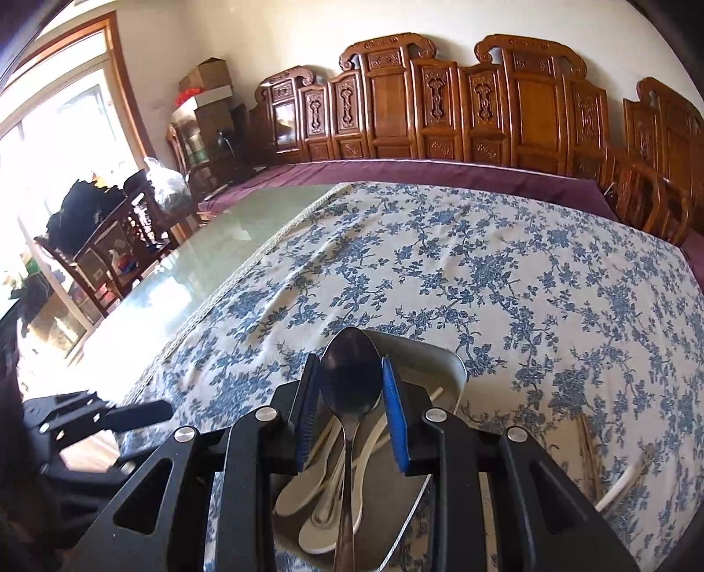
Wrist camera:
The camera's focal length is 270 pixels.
In this image, the depth of the spot at pixel 250,375 is roughly 12.4 inches.
Along the camera's viewing axis, the spot at pixel 127,302 is 21.6 inches out.
From the camera's viewpoint, the farther of the spot at pixel 162,378 and the spot at pixel 474,423 is the spot at pixel 162,378.
